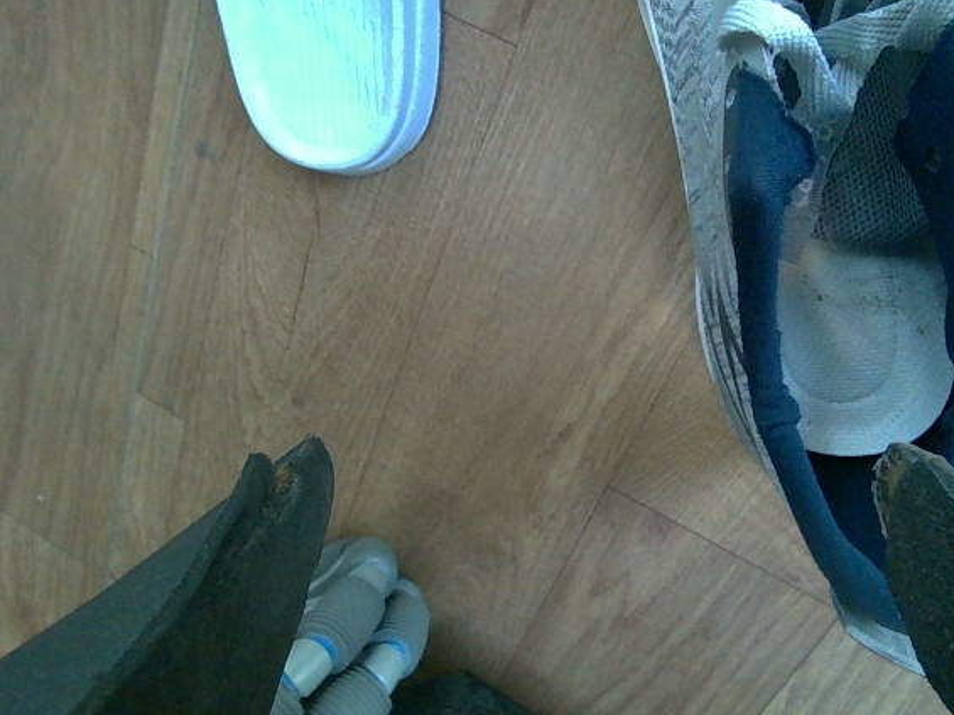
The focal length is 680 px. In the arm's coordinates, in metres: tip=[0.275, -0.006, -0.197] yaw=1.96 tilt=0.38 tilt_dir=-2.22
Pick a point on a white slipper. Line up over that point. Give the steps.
White slipper: at (338, 22)
Spot straight below the gripper: (643, 294)
Error right in the picture ≈ -0.115 m
Error up in the picture ≈ 0.096 m
Picture right, in the arm's axes = (cos(yaw), sin(yaw)) = (cos(1.96), sin(1.96)) = (-0.379, 0.925)
Picture up, in the arm's axes = (-sin(yaw), cos(yaw)) = (-0.925, -0.379)
Move = error right * picture right + error up * picture up = -0.115 * (-0.379, 0.925) + 0.096 * (-0.925, -0.379) = (-0.045, -0.143) m
New position = tip + move = (0.275, -0.006) + (-0.045, -0.143) = (0.230, -0.149) m
Distance to move = sqrt((-0.045)^2 + (-0.143)^2) = 0.150 m
Already lined up (within 0.02 m)? 0.150 >= 0.02, so no
